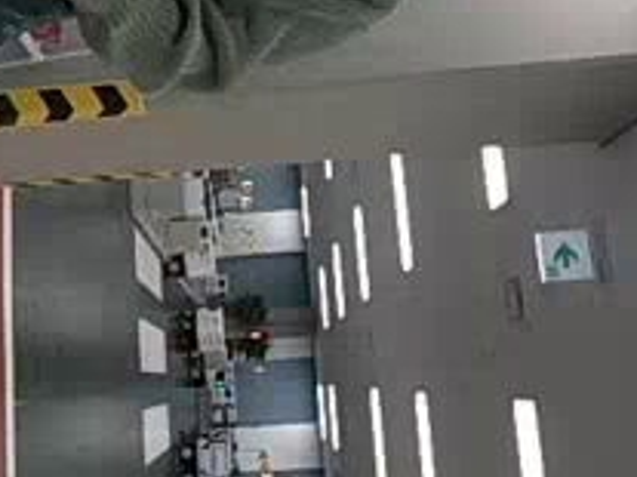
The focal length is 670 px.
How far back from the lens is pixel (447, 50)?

231.7 cm.

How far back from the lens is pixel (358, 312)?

902.4 cm.

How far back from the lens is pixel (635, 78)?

253.4 cm.

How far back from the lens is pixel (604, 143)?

317.4 cm.

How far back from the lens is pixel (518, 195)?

411.8 cm.

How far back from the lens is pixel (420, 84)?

238.0 cm.

